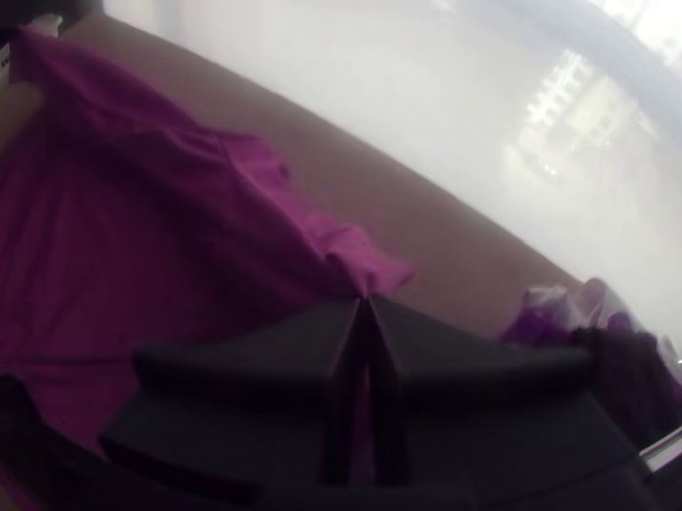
Which is the more distant of pixel (418, 146) and pixel (477, 277)?
(A) pixel (418, 146)
(B) pixel (477, 277)
(A)
the depth at pixel (375, 191)?
(A) 127.3cm
(B) 60.8cm
(C) 29.0cm
(D) 266.7cm
(C)
How far from the camera would you say pixel (644, 258) is?
(A) 53.8cm
(B) 17.0cm
(C) 9.5cm
(D) 30.2cm
(D)
Find which of pixel (267, 50) and pixel (503, 44) lies farther from the camera.
(A) pixel (267, 50)
(B) pixel (503, 44)
(A)
